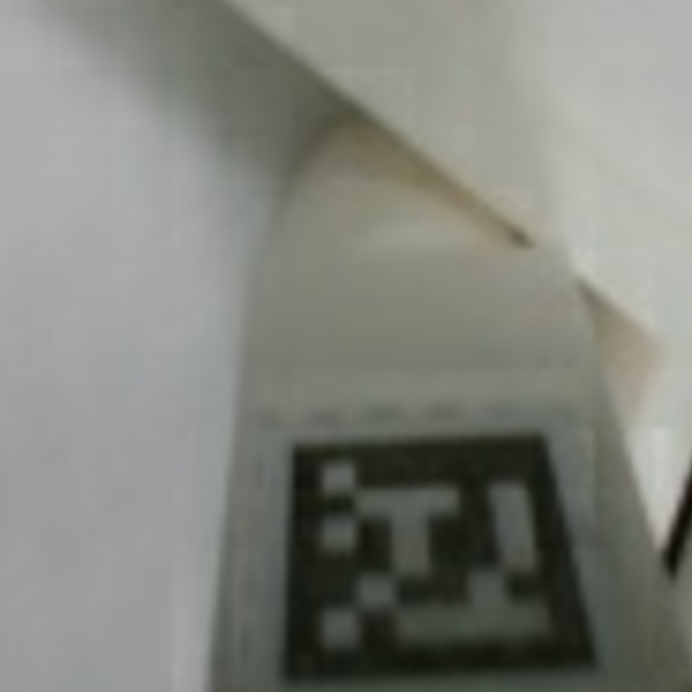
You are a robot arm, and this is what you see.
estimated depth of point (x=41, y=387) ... 14 cm
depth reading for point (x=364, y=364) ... 10 cm
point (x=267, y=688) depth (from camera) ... 7 cm
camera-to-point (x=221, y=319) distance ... 14 cm
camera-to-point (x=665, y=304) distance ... 12 cm
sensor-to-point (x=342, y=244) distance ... 11 cm
